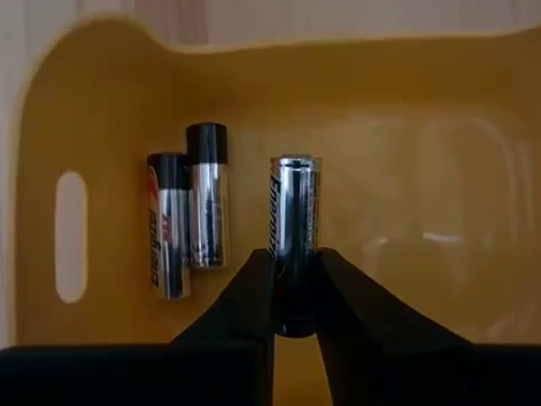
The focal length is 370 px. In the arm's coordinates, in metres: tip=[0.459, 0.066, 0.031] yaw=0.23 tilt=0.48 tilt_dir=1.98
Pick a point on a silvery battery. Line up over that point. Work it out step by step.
Silvery battery: at (294, 169)
Spot straight below the gripper: (292, 264)
Offset right in the image ~ 0.001 m
Offset up in the image ~ 0.026 m
Image right, in the arm's axes = (cos(yaw), sin(yaw)) = (cos(0.23), sin(0.23)) = (0.974, 0.228)
Image up, in the arm's axes = (-sin(yaw), cos(yaw)) = (-0.228, 0.974)
Move = offset right * image right + offset up * image up = 0.001 * (0.974, 0.228) + 0.026 * (-0.228, 0.974) = (-0.005, 0.026) m
New position = tip + move = (0.459, 0.066) + (-0.005, 0.026) = (0.454, 0.092) m
Length of the move = sqrt((-0.005)**2 + 0.026**2) = 0.026 m
Lined up before the move (within 0.02 m)? 0.026 >= 0.02, so no
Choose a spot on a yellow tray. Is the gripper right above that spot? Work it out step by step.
Yellow tray: at (460, 128)
Spot straight below the gripper: (292, 264)
Offset right in the image ~ 0.058 m
Offset up in the image ~ 0.047 m
Image right, in the arm's axes = (cos(yaw), sin(yaw)) = (cos(0.23), sin(0.23)) = (0.974, 0.228)
Image up, in the arm's axes = (-sin(yaw), cos(yaw)) = (-0.228, 0.974)
Move = offset right * image right + offset up * image up = 0.058 * (0.974, 0.228) + 0.047 * (-0.228, 0.974) = (0.046, 0.059) m
New position = tip + move = (0.459, 0.066) + (0.046, 0.059) = (0.505, 0.125) m
Length of the move = sqrt(0.046**2 + 0.059**2) = 0.075 m
Lined up (within 0.02 m)? 0.075 >= 0.02, so no
